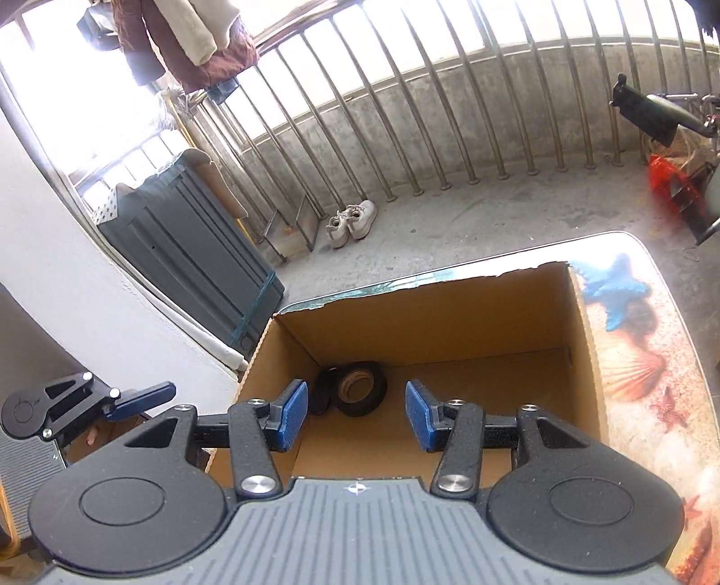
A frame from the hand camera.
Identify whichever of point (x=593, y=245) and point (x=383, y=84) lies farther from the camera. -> point (x=383, y=84)
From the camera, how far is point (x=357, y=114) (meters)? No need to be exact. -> 1.3
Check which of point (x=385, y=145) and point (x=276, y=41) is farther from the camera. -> point (x=385, y=145)
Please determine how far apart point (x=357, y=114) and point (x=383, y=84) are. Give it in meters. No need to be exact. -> 0.2
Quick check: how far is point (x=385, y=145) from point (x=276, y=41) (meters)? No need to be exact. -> 0.7
